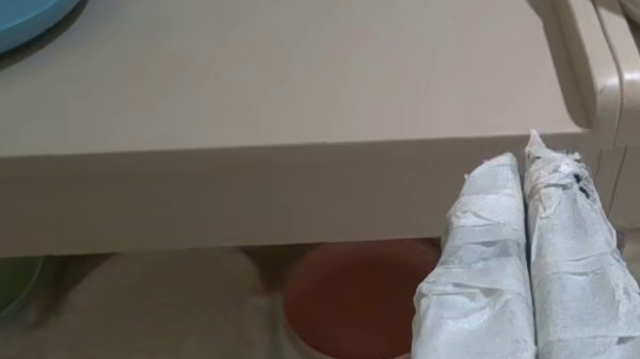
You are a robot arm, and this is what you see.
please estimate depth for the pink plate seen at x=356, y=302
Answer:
Around 781 mm.
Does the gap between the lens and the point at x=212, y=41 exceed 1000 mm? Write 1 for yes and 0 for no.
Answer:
0
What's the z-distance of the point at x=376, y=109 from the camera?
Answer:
Around 392 mm.
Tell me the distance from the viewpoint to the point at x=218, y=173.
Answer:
Around 401 mm.
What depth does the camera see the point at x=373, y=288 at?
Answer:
Around 790 mm.
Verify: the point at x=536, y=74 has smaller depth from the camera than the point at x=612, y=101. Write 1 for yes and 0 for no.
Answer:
0
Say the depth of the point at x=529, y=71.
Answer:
Around 398 mm.
